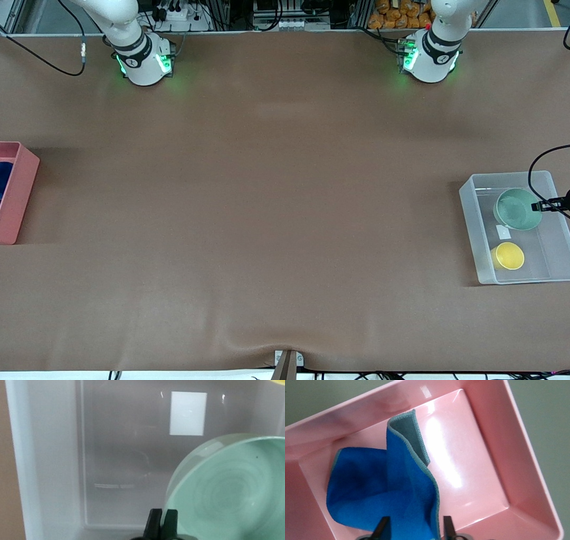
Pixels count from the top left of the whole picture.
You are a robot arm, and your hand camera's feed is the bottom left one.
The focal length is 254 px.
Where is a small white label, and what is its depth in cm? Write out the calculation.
Location: (187, 413)
Opposite edges: (187, 435), (188, 392)
Span in the image = √((188 - 187)² + (435 - 392)²) = 43 px
True span ≈ 4.6 cm
Depth = focal length · true span / span in the image = 254 · 4.6 / 43 = 27.2 cm
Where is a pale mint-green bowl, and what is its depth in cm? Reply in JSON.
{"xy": [263, 507], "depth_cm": 20.2}
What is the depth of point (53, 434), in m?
0.247
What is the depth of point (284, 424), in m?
0.277
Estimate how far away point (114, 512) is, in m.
0.293
